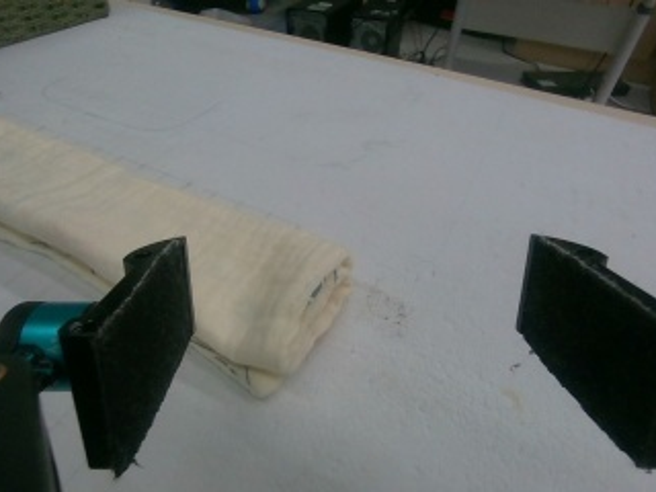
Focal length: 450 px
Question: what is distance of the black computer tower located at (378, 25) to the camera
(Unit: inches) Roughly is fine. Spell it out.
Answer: sixty-five inches

